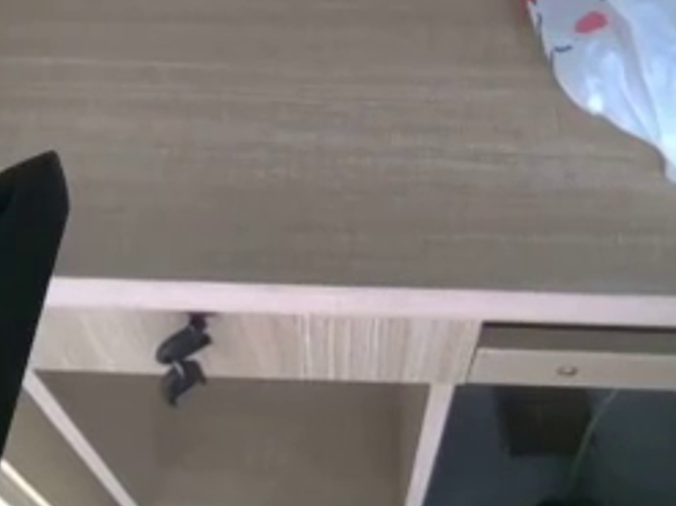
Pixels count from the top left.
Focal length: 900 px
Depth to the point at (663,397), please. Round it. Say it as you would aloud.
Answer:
One hundred ten centimetres.
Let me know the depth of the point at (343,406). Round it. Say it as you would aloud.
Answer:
Ninety-eight centimetres.
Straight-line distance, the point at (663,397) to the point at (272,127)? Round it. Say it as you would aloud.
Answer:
Eighty-two centimetres.
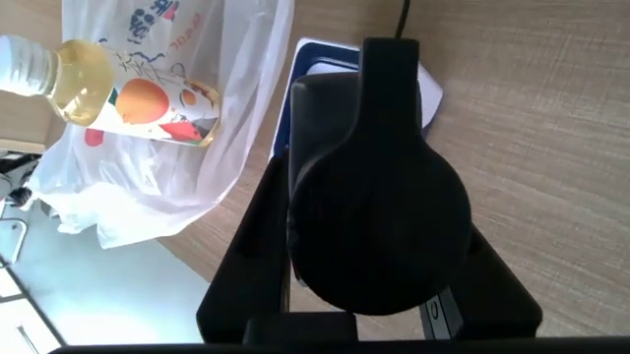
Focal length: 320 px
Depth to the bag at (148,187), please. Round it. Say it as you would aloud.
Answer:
Thirty-two centimetres.
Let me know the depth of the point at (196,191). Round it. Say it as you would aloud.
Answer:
Thirty-one centimetres.
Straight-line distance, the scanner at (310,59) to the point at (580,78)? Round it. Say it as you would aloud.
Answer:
Seventeen centimetres.
